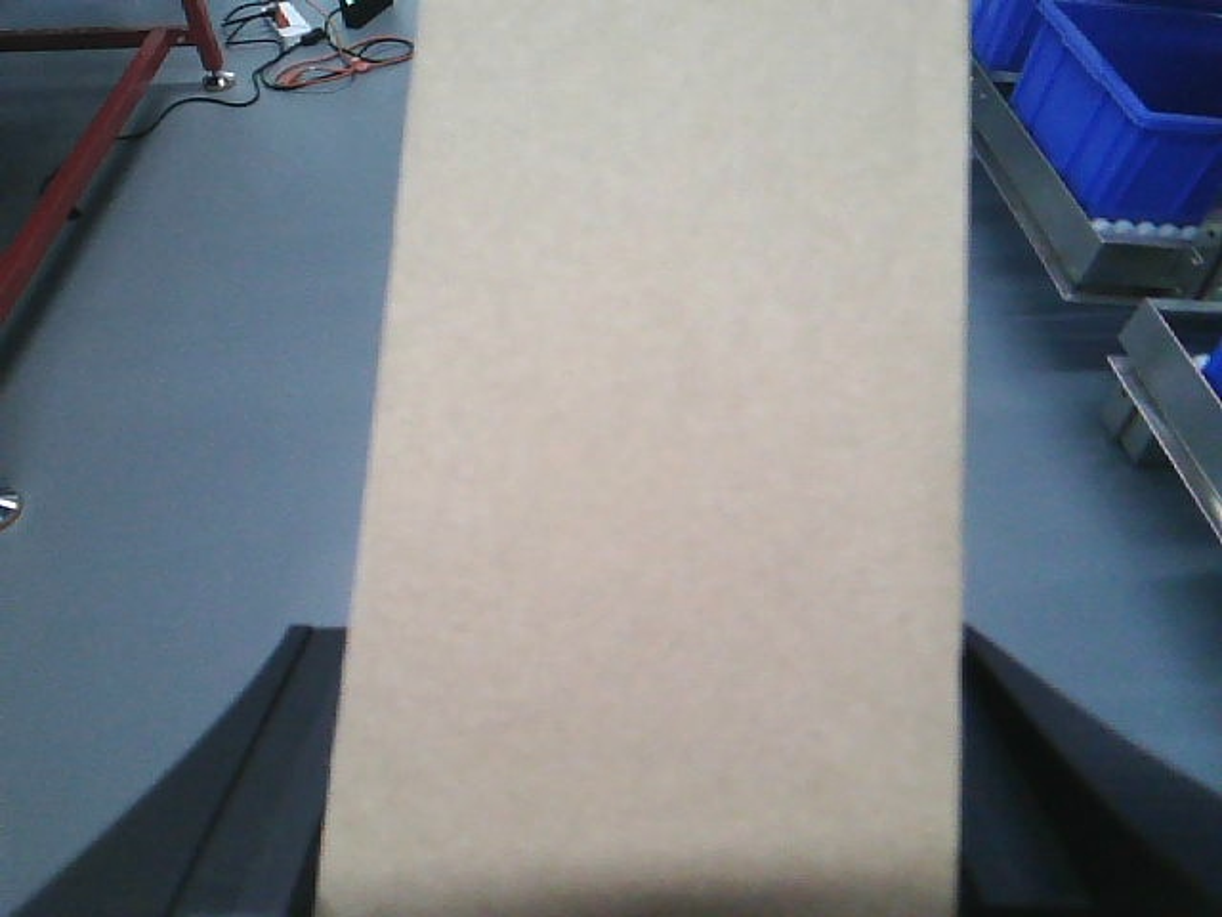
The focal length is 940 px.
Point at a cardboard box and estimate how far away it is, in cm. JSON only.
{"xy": [650, 461], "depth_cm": 7.8}
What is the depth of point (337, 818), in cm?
7.4
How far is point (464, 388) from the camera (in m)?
0.080
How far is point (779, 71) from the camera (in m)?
0.084
